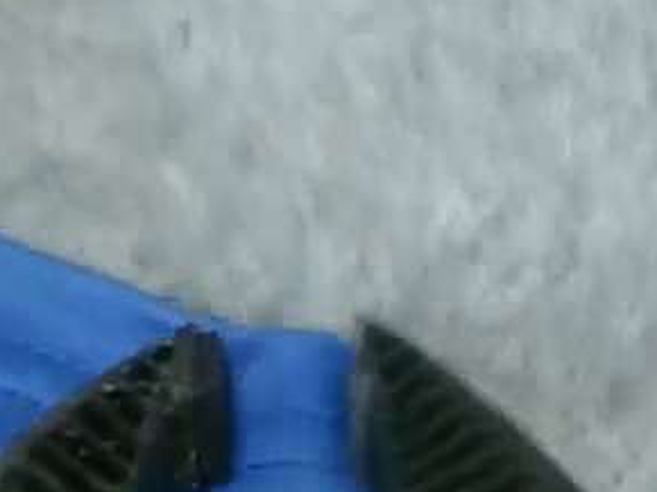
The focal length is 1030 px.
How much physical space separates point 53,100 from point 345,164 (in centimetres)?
4.1

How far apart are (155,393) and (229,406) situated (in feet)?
0.053

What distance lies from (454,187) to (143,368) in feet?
0.161

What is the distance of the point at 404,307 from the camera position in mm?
142

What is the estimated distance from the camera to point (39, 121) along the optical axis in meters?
0.138

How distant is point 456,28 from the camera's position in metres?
0.140

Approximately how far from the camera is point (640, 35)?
14.0cm

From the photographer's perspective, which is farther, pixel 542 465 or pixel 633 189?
pixel 633 189

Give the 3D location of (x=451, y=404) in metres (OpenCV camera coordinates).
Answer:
(0.014, 0.017, 0.114)

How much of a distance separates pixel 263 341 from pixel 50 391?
0.028 m

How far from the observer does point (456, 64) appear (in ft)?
0.459

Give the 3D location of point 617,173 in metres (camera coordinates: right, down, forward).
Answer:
(0.039, -0.010, 0.142)

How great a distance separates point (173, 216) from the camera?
0.140 m

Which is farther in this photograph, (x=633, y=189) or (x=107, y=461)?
(x=633, y=189)

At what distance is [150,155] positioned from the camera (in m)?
0.139

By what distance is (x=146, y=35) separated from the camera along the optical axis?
0.453ft

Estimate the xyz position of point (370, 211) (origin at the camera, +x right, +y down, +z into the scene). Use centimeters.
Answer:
(0.6, -0.5, 14.1)

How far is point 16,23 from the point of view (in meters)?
0.137
